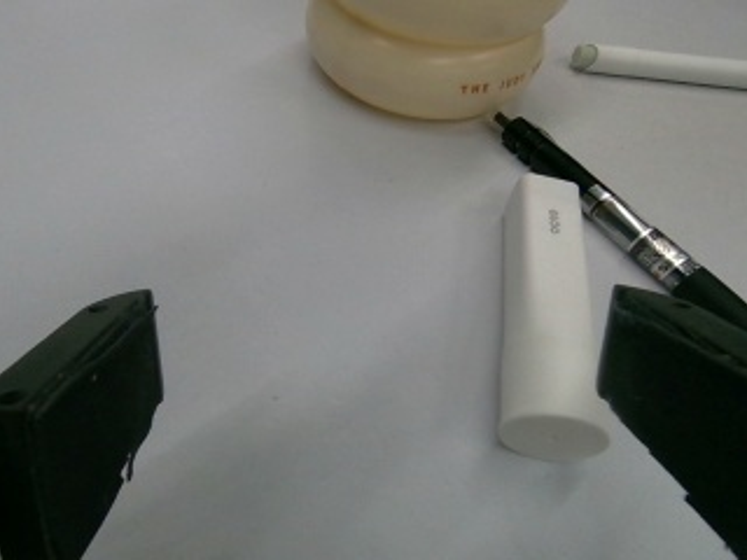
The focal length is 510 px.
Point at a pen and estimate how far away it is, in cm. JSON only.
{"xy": [692, 285], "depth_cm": 16.1}
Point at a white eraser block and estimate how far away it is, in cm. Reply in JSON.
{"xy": [554, 416], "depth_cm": 11.5}
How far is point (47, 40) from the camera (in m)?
0.222
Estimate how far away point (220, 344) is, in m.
0.142
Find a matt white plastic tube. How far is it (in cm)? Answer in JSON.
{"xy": [601, 59], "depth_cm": 24.3}
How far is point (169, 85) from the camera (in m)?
0.211
